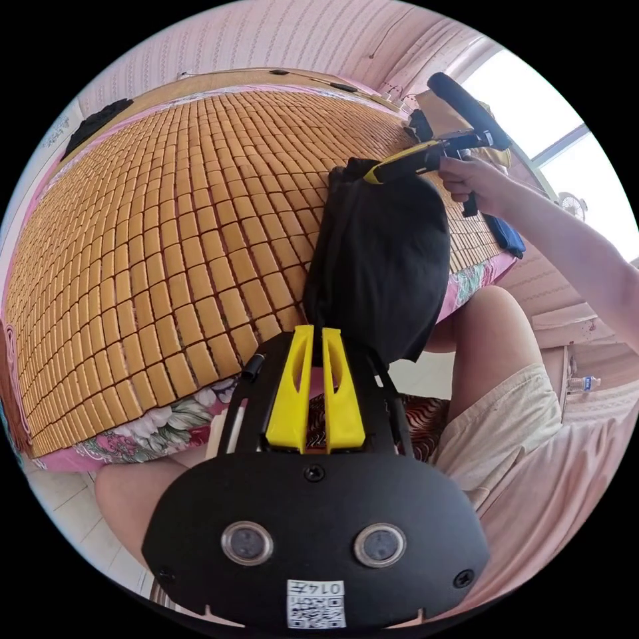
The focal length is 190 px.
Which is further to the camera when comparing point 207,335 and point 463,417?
point 463,417

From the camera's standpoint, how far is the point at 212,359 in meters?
0.185

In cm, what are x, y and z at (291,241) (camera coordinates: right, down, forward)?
(-4.1, -11.6, 24.2)

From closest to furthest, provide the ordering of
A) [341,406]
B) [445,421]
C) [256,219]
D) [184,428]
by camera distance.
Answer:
1. [341,406]
2. [184,428]
3. [256,219]
4. [445,421]

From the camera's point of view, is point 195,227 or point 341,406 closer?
point 341,406

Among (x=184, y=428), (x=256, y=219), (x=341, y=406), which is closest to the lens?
(x=341, y=406)

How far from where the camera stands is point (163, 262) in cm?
18.3

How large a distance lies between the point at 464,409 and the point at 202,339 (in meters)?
0.442

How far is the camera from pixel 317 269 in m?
0.230

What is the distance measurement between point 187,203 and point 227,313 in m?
0.195

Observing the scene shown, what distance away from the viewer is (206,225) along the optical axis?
0.208m

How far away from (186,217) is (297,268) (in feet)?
0.607

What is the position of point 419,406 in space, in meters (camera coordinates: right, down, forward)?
(0.238, 0.195, 0.397)

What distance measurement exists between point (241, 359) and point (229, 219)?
0.192 metres

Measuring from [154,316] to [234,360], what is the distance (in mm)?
117

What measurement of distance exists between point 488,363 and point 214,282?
1.573ft

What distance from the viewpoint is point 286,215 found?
24.8 cm

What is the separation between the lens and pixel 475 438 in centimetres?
20.3

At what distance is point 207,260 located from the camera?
7.97 inches

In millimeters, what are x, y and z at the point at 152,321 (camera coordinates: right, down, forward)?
(-200, -6, 168)

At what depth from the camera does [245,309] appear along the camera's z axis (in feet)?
0.674

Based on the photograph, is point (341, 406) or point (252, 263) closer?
point (341, 406)

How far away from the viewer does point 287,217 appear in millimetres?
248
